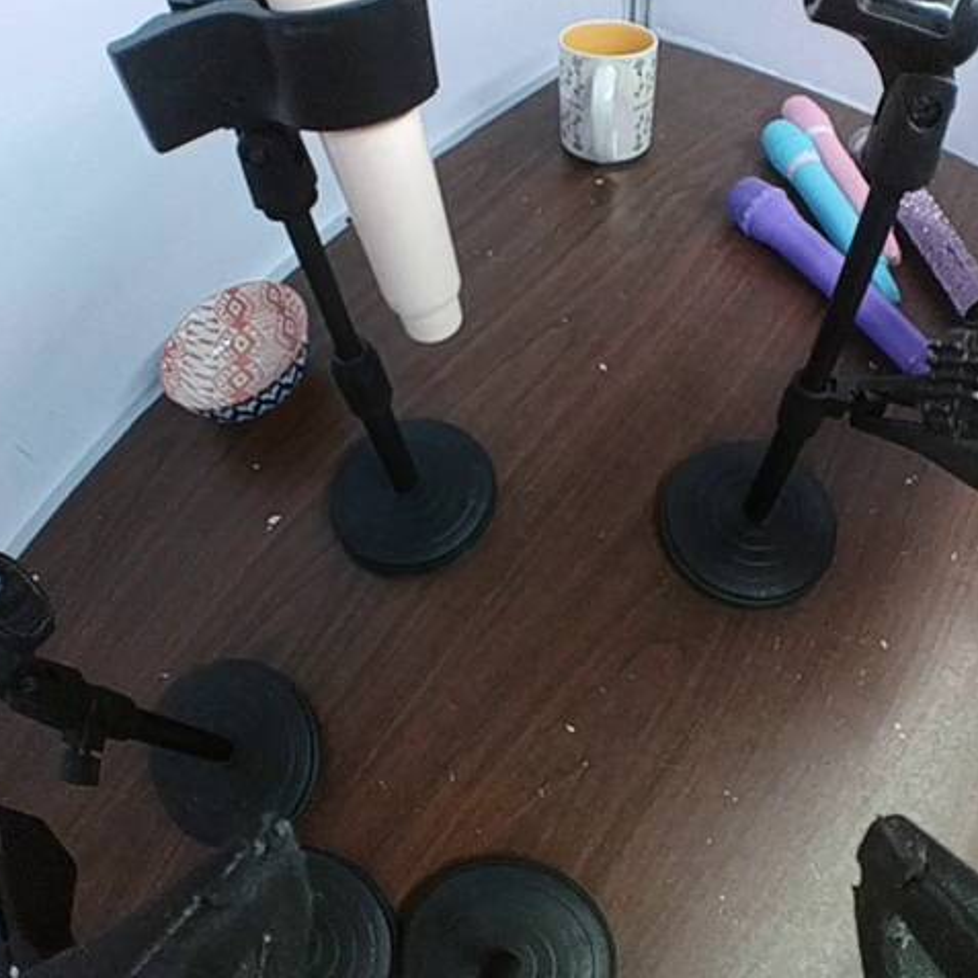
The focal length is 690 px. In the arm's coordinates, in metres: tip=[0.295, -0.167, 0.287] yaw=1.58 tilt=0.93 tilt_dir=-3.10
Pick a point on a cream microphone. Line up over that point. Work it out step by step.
Cream microphone: pixel (382, 158)
Where the gripper would land: (601, 861)
Gap right in the picture ≈ -0.062 m
Gap up in the picture ≈ 0.187 m
Picture right, in the arm's axes = (cos(yaw), sin(yaw)) = (cos(1.58), sin(1.58)) = (-0.009, 1.000)
Picture up, in the arm's axes = (-sin(yaw), cos(yaw)) = (-1.000, -0.009)
Move = gap right · picture right + gap up · picture up = -0.062 · (-0.009, 1.000) + 0.187 · (-1.000, -0.009) = (-0.186, -0.064) m
Goal = tip + move = (0.295, -0.167) + (-0.186, -0.064) = (0.109, -0.231) m
Length of the move = √((-0.186)² + (-0.064)²) = 0.197 m
Lined up before the move (within 0.02 m)? 0.197 ≥ 0.02, so no
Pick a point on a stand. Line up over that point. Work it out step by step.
Stand: pixel (497, 917)
Where the gripper would land: (601, 861)
Gap right in the picture ≈ -0.052 m
Gap up in the picture ≈ -0.032 m
Picture right, in the arm's axes = (cos(yaw), sin(yaw)) = (cos(1.58), sin(1.58)) = (-0.009, 1.000)
Picture up, in the arm's axes = (-sin(yaw), cos(yaw)) = (-1.000, -0.009)
Move = gap right · picture right + gap up · picture up = -0.052 · (-0.009, 1.000) + (-0.032) · (-1.000, -0.009) = (0.032, -0.052) m
Goal = tip + move = (0.295, -0.167) + (0.032, -0.052) = (0.327, -0.219) m
Length of the move = √(0.032² + (-0.052)²) = 0.061 m
Lined up before the move (within 0.02 m)? 0.061 ≥ 0.02, so no
